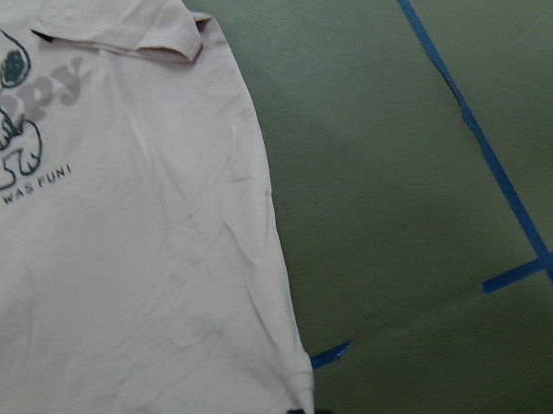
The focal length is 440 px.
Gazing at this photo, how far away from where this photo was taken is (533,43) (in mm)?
401

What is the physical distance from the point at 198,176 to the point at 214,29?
0.15 meters

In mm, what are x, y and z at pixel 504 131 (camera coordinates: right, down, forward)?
(201, -67, 389)

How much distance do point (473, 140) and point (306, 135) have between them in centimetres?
14.7

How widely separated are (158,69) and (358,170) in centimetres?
20.8

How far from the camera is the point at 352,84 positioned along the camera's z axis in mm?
407

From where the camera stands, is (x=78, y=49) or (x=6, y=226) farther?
(x=78, y=49)

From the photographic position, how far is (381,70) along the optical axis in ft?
1.34

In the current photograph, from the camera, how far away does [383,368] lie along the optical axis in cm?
36.1

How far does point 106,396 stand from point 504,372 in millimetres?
317

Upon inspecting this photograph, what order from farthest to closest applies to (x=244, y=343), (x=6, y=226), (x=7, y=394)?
(x=6, y=226) > (x=7, y=394) > (x=244, y=343)

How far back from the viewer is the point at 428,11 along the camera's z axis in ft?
1.36

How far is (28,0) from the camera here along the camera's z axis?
44.0 centimetres

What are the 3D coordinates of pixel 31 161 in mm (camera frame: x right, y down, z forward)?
(-224, -41, 399)

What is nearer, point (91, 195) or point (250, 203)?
point (250, 203)

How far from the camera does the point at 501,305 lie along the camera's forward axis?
0.36 meters

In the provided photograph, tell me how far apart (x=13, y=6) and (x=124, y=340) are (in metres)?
0.35

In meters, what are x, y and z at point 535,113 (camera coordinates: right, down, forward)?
(0.229, -0.082, 0.390)

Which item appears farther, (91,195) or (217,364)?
(91,195)

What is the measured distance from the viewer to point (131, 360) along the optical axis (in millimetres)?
356

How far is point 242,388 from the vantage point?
32.9 centimetres

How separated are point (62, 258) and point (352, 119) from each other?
0.28 m

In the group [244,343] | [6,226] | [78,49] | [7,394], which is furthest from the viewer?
[78,49]
